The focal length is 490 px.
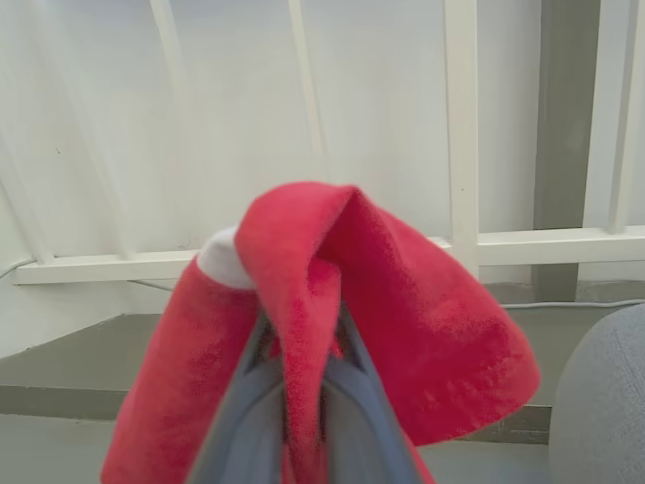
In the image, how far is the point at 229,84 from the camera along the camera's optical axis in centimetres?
92.9

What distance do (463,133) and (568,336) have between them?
36.7 centimetres

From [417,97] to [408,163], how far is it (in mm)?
119

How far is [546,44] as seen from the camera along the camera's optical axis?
2.541ft

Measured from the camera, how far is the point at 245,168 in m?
0.997

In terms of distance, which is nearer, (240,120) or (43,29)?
(43,29)

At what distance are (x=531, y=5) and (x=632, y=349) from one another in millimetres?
609

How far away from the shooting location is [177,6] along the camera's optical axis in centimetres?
88.0

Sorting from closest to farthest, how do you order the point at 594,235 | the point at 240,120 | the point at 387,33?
the point at 594,235
the point at 387,33
the point at 240,120

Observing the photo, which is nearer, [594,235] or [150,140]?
[594,235]

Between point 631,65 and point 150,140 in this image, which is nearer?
point 631,65

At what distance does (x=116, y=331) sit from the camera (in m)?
0.988

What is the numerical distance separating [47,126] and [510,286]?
0.911 m

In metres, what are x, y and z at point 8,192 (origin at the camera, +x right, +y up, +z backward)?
(-0.564, 0.089, -0.843)

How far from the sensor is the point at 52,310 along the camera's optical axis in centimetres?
97.1

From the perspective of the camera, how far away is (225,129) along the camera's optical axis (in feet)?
3.181

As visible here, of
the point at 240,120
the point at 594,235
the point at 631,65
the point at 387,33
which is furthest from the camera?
the point at 240,120

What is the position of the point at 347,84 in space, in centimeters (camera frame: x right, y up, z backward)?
(4.4, 28.0, -88.9)

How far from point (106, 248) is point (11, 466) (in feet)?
1.417

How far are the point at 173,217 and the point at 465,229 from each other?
632 mm

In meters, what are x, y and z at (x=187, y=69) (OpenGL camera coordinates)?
(-0.257, 0.328, -0.927)

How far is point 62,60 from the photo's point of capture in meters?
0.741

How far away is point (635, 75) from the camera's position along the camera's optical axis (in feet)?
1.978
